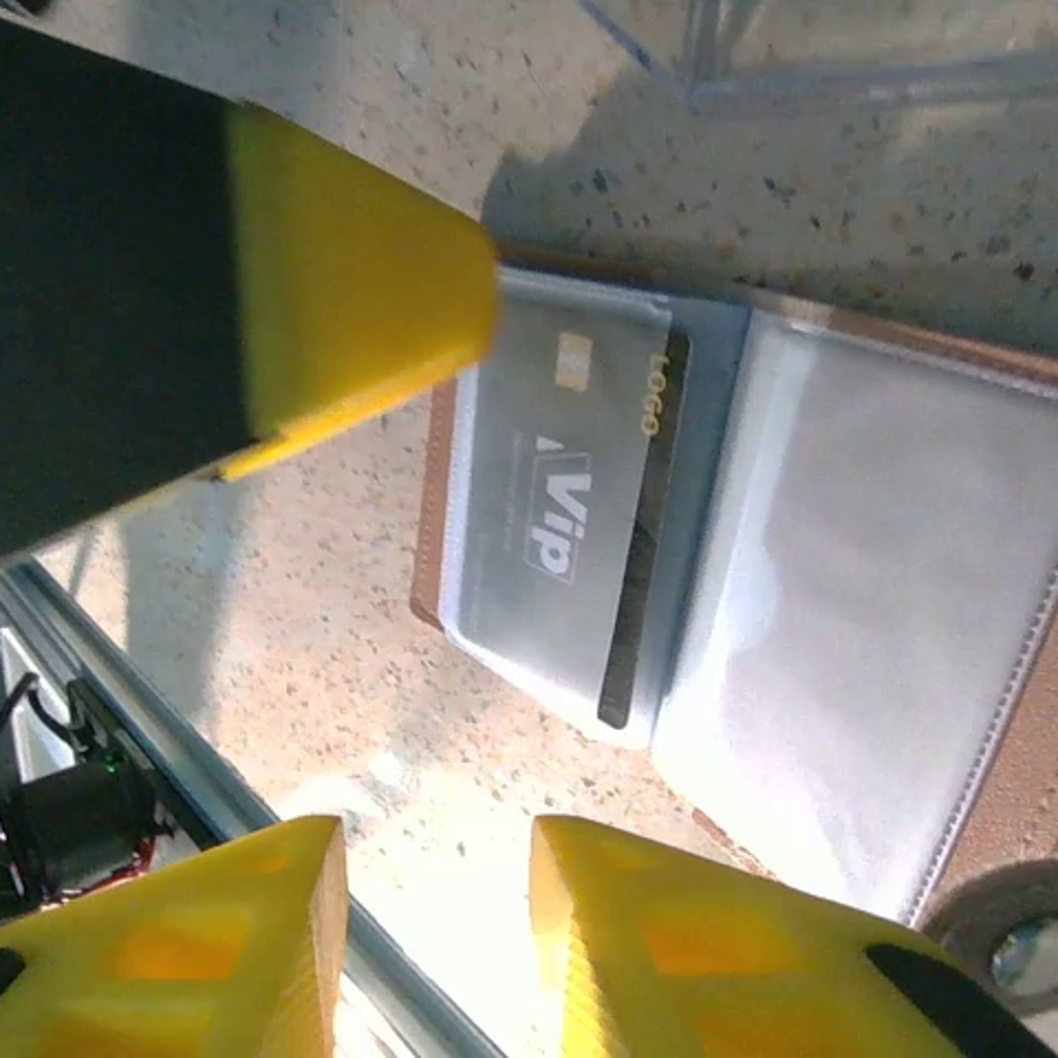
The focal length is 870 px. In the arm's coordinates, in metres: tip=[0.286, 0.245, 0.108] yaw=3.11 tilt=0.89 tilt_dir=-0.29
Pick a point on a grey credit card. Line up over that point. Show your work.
Grey credit card: at (565, 419)
Going straight down, the gripper lands at: (829, 650)
Error right in the picture ≈ -0.058 m
Error up in the picture ≈ 0.035 m
Picture right, in the arm's axes = (cos(yaw), sin(yaw)) = (cos(3.11), sin(3.11)) = (-1.000, 0.032)
Picture up, in the arm's axes = (-sin(yaw), cos(yaw)) = (-0.032, -1.000)
Move = error right × picture right + error up × picture up = -0.058 × (-1.000, 0.032) + 0.035 × (-0.032, -1.000) = (0.057, -0.037) m
New position = tip + move = (0.286, 0.245) + (0.057, -0.037) = (0.343, 0.208) m
Distance to move = √(0.057² + (-0.037)²) = 0.068 m
Lined up to begin with (within 0.02 m)? 0.068 ≥ 0.02, so no
